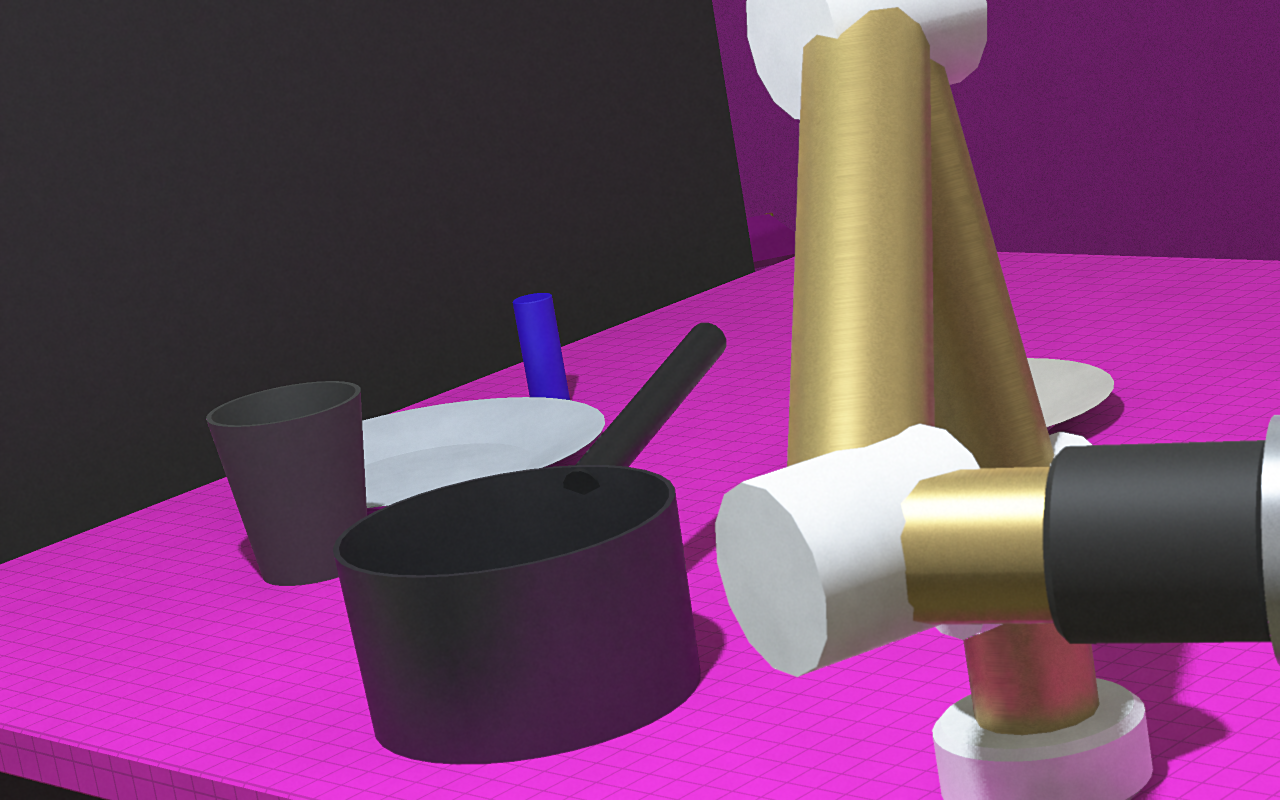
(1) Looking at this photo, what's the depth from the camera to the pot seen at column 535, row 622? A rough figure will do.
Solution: 1.4 metres
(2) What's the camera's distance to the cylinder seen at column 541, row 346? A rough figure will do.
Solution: 2.1 metres
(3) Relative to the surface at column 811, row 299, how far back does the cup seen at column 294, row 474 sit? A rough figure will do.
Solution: 0.6 metres
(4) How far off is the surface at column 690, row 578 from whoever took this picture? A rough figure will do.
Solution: 1.7 metres
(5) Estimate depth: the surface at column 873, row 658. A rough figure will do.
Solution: 1.5 metres
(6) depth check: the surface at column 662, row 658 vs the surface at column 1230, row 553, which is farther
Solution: the surface at column 662, row 658
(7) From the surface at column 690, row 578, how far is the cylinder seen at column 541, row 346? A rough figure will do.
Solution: 0.4 metres
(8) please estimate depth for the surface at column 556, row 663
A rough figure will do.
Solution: 1.4 metres
